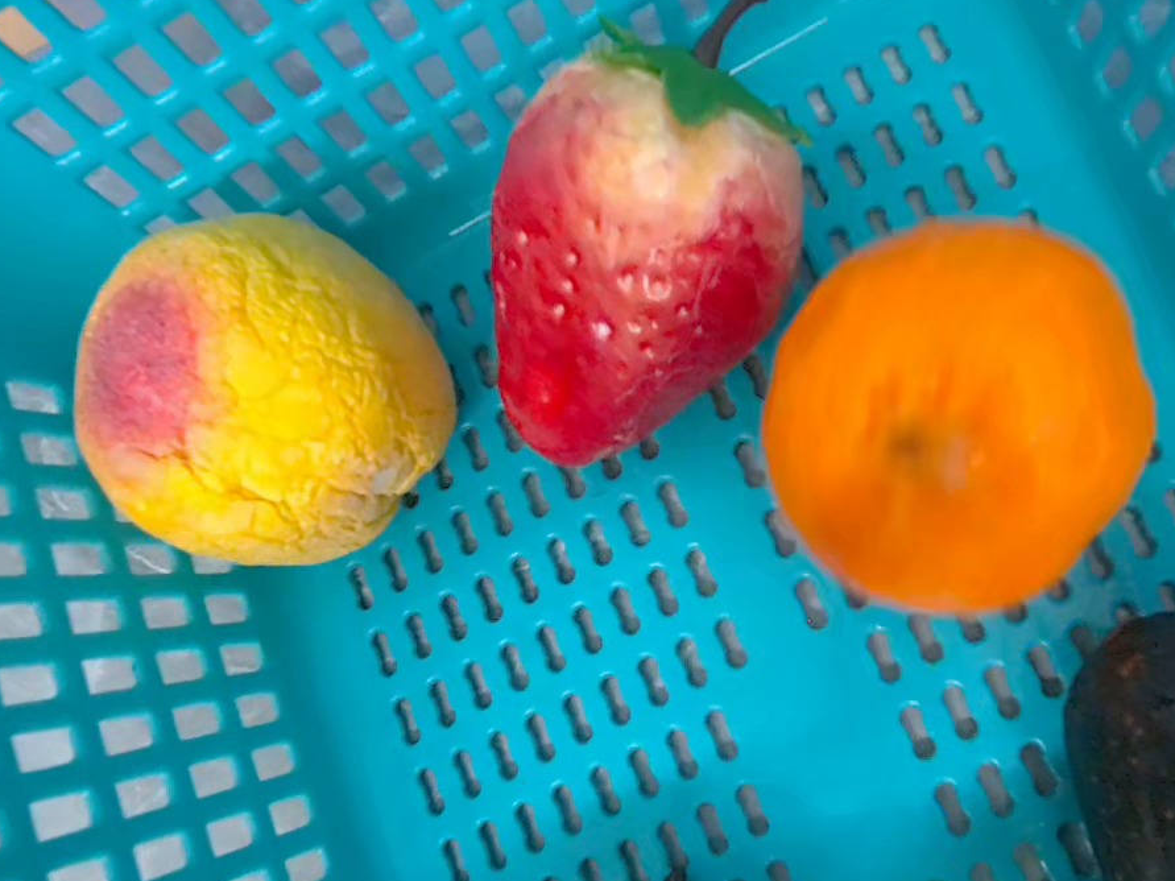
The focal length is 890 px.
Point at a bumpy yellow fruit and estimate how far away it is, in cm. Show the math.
Pixel: (264, 384)
Endpoints: (147, 531), (360, 256)
Span in pixels = √((360 - 147)² + (531 - 256)²) = 348 px
True span ≈ 5.9 cm
Depth = focal length × true span / span in pixels = 890 × 5.9 / 348 = 15.1 cm
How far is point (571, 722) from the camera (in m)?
0.190
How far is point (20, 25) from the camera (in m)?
0.151
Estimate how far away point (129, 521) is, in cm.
17.5
